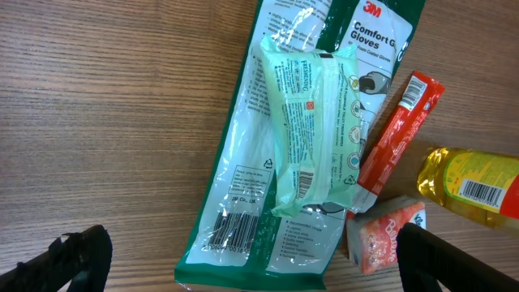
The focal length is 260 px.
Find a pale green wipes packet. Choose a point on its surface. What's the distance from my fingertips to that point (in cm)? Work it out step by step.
Where the fingertips would meet: pixel (258, 239), depth: about 9.5 cm
Pale green wipes packet: pixel (310, 78), depth: about 17.8 cm
Forward = object depth - fingertip depth = 17.8 - 9.5 = 8.3 cm
Right of the fingertips: about 3.5 cm
Down from the fingertips: about -8.0 cm
Distance = sqrt(forward^2 + right^2 + down^2) = sqrt(8.3^2 + 3.5^2 + (-8.0)^2) = 12.0 cm
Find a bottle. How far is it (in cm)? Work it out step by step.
Location: (467, 181)
Edge pixels: (466, 216), (478, 151)
Size in the image = sqrt((478 - 466)^2 + (216 - 151)^2) = 66 px
Physical size: about 6.1 cm
Distance = focal length * physical size / size in the image = 260 * 6.1 / 66 = 24.0 cm
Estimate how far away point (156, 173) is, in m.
0.198
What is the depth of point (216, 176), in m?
0.195
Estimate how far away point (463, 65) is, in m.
0.271
